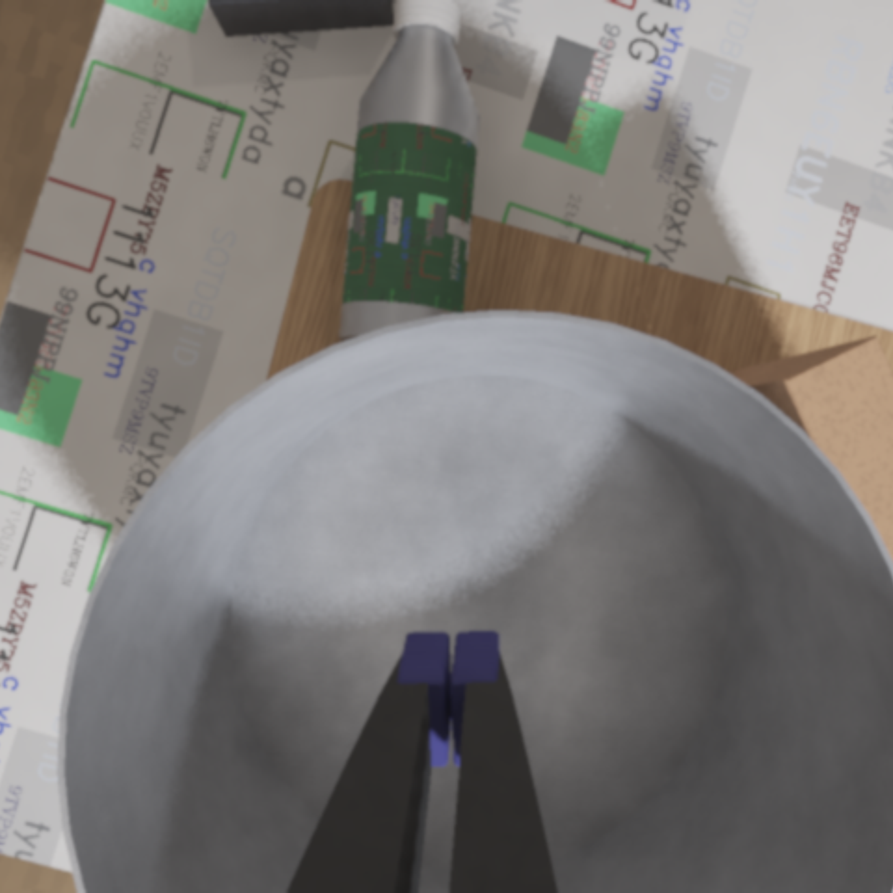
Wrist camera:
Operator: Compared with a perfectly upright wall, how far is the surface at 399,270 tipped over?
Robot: 87 degrees
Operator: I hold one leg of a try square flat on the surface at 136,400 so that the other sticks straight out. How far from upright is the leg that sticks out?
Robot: 0 degrees
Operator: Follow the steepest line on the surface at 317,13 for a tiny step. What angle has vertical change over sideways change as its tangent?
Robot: 90 degrees
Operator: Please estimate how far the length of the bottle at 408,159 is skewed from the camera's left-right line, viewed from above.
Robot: 85 degrees
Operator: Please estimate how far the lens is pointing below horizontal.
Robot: 90 degrees
